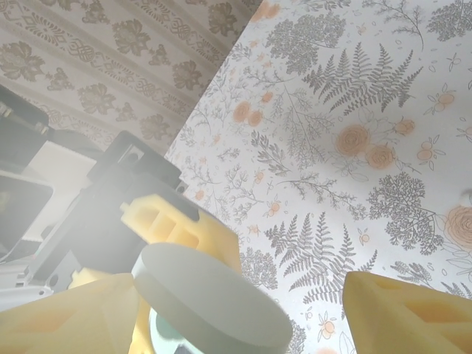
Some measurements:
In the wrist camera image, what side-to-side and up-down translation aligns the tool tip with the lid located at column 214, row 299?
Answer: Left by 0.3 in, down by 0.1 in.
